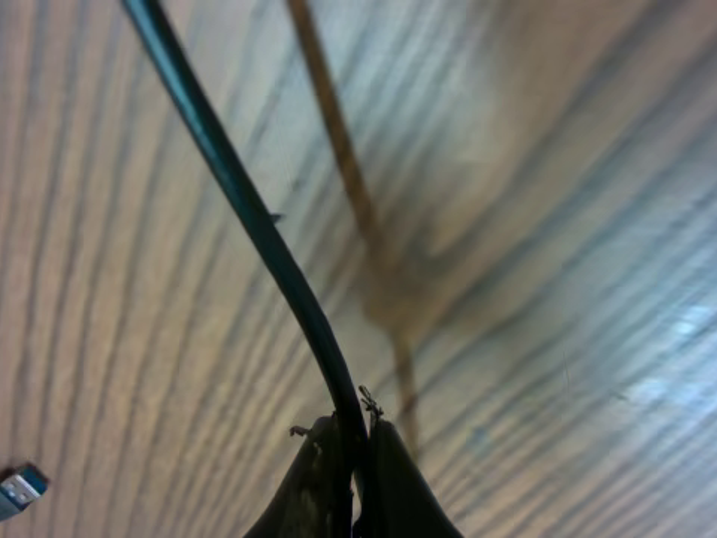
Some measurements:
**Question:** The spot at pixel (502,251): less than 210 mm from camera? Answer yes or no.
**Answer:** Yes.

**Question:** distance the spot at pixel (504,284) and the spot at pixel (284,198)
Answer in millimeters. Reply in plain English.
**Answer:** Around 54 mm.

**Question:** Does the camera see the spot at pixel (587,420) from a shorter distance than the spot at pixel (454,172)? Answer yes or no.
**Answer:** No.

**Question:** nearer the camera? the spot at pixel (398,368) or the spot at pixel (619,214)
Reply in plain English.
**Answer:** The spot at pixel (619,214) sits closer.

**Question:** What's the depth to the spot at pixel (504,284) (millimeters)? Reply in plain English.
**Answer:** 111 mm or so.

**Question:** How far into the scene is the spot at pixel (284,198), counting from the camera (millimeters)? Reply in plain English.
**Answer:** About 113 mm.

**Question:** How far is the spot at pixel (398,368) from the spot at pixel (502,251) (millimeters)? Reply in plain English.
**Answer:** My estimate is 42 mm.

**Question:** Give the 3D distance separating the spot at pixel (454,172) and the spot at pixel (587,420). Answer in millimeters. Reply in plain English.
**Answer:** About 73 mm apart.

